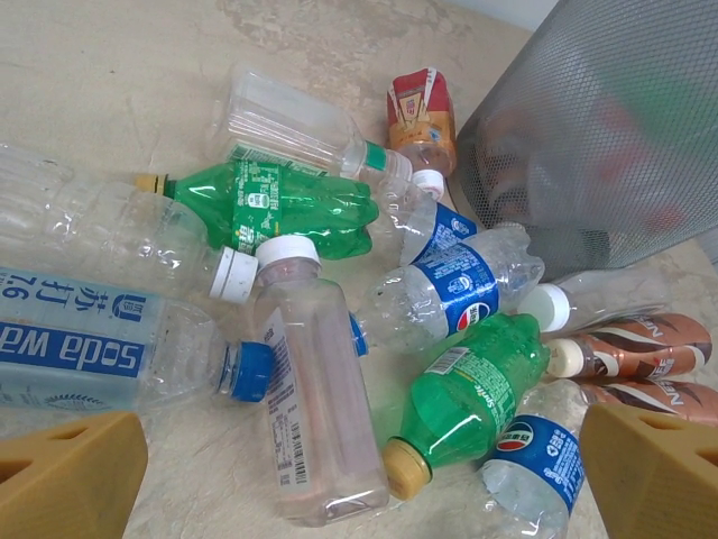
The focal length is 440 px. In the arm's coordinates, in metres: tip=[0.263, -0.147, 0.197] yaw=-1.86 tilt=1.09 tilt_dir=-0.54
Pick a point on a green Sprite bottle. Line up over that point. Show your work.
Green Sprite bottle: at (482, 387)
Spot straight below the gripper: (210, 497)
Offset right in the image ≈ 0.141 m
Offset up in the image ≈ 0.063 m
Image right, in the arm's axes = (cos(yaw), sin(yaw)) = (cos(-1.86), sin(-1.86)) = (-0.285, -0.958)
Image up, in the arm's axes = (-sin(yaw), cos(yaw)) = (0.958, -0.285)
Move = offset right × image right + offset up × image up = 0.141 × (-0.285, -0.958) + 0.063 × (0.958, -0.285) = (0.020, -0.153) m
New position = tip + move = (0.263, -0.147) + (0.020, -0.153) = (0.283, -0.300) m
Distance to move = √(0.020² + (-0.153)²) = 0.154 m
Lined up already (within 0.02 m)? 0.154 ≥ 0.02, so no
